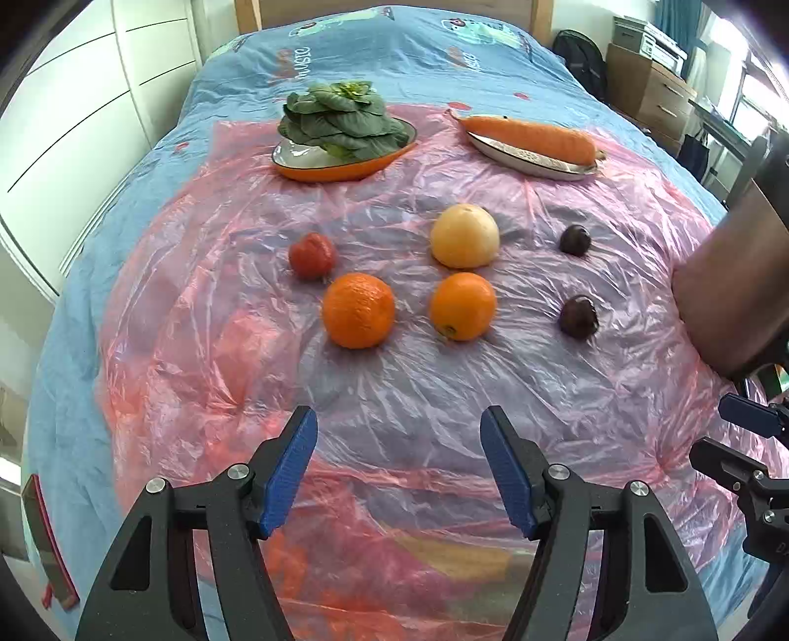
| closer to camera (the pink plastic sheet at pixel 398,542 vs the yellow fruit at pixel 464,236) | the pink plastic sheet |
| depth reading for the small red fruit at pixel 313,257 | 19.5 cm |
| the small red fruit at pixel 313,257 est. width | 3.3 cm |
